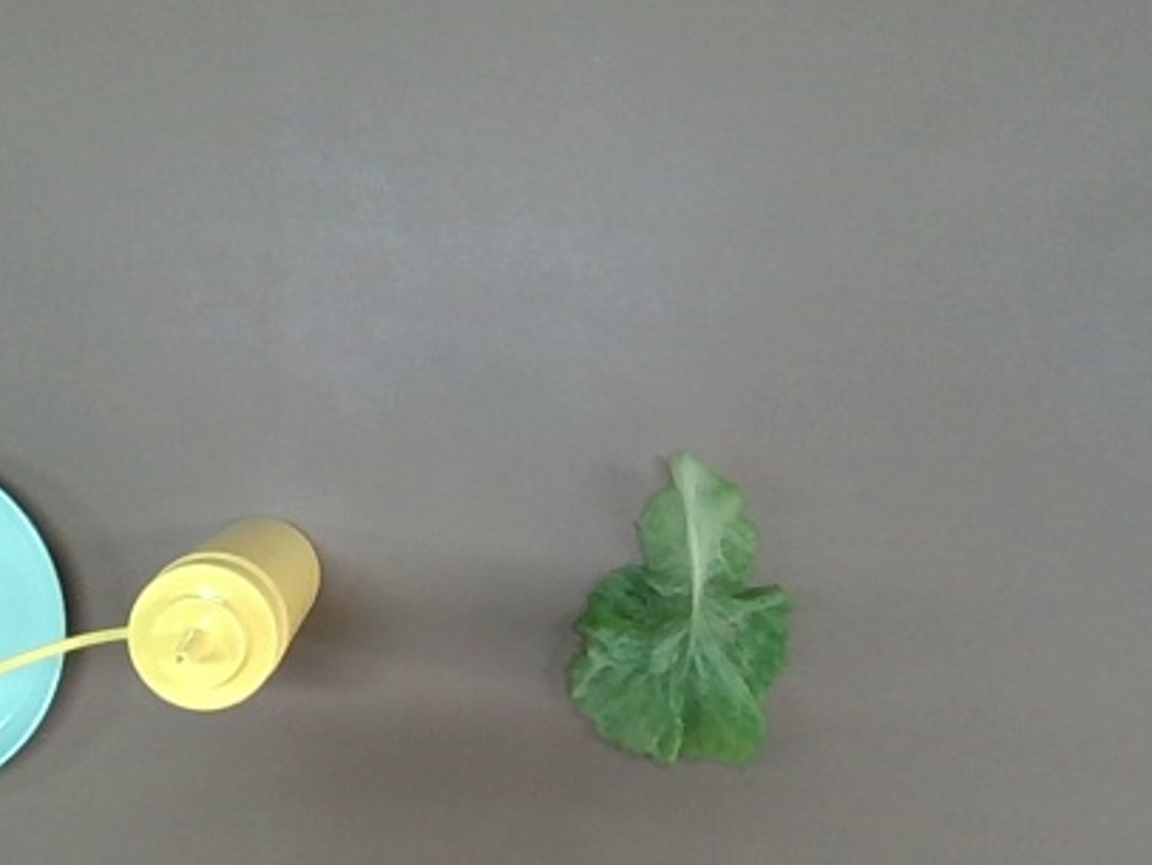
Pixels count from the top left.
Turning the camera which way, left or right, would succeed in moving the yellow squeeze bottle at (214, 622) toward the centre of the frame?
1: left
2: right

1

If the yellow squeeze bottle at (214, 622) were shoved to the left across the picture, would it head toward the middle or the edge?
1: the edge
2: the middle

1

